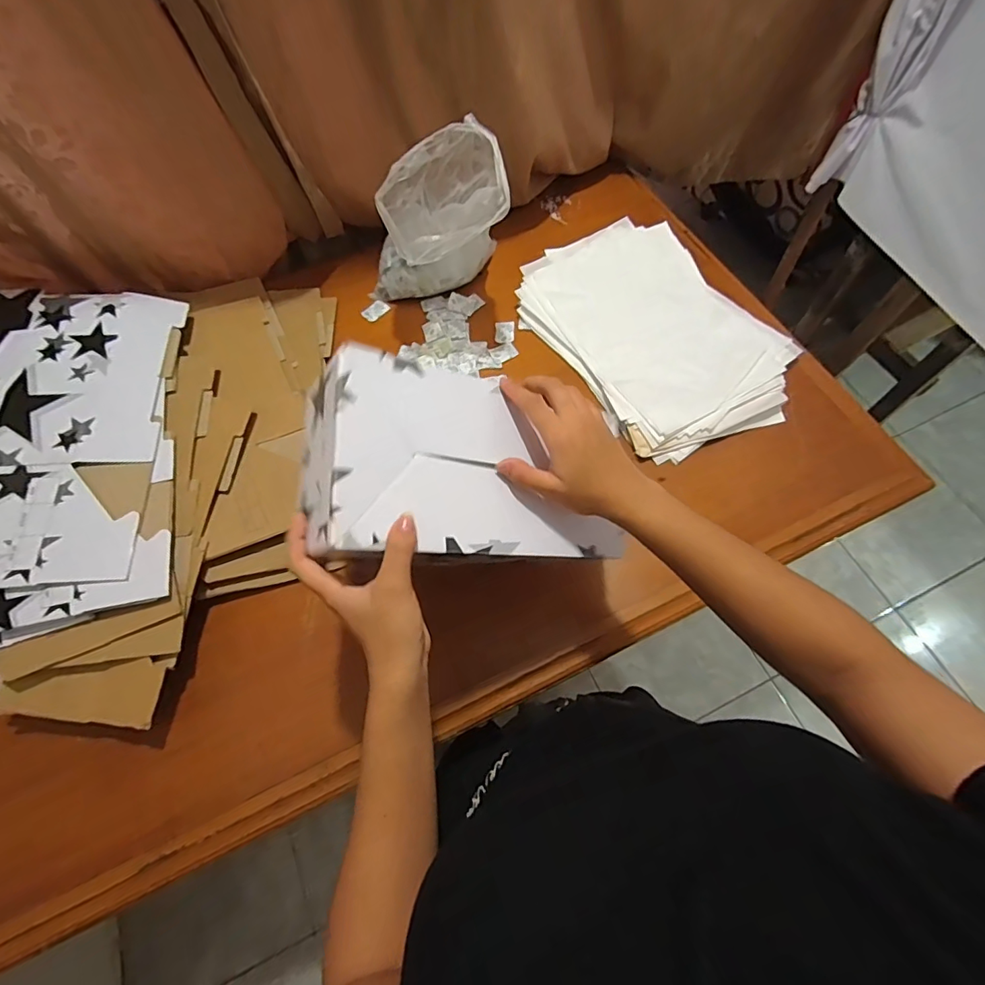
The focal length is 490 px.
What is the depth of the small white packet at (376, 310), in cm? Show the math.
Opposite edges: (366, 321), (387, 303)
Real size ≈ 4.5 cm
Size in the image = √((387 - 366)² + (321 - 303)²) = 28 px
Depth = focal length × real size / size in the image = 490 × 4.5 / 28 = 78.8 cm
